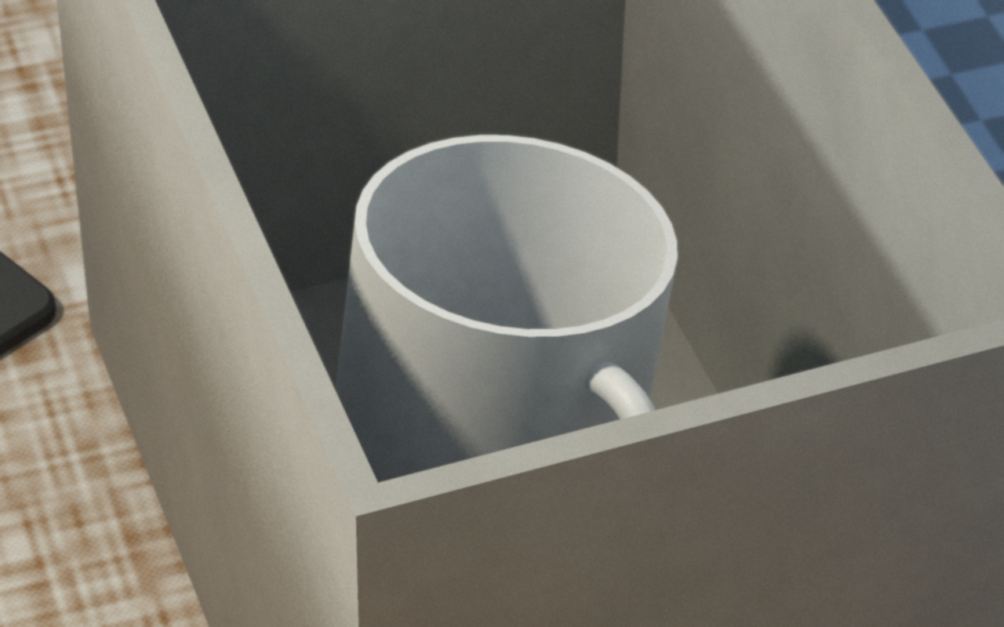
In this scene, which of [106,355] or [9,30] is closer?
[106,355]

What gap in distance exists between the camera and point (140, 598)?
3.546ft

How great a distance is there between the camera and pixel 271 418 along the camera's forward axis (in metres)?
0.887

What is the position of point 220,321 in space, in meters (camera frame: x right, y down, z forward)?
(-0.077, 0.002, 0.924)

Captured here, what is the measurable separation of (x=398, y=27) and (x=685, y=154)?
0.340 feet

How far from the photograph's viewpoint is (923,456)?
2.878 ft

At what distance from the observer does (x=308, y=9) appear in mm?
1091

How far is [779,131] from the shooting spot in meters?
1.028

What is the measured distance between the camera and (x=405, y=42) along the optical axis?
1116 mm

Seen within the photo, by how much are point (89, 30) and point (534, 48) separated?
0.597ft

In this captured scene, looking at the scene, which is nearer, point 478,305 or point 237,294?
point 237,294

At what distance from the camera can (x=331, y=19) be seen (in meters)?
1.098

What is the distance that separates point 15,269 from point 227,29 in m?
0.143

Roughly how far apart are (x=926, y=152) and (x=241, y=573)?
237mm

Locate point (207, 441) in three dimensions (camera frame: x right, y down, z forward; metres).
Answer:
(-0.087, 0.038, 0.991)

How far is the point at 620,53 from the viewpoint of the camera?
1155mm

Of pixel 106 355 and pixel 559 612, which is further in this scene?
pixel 106 355
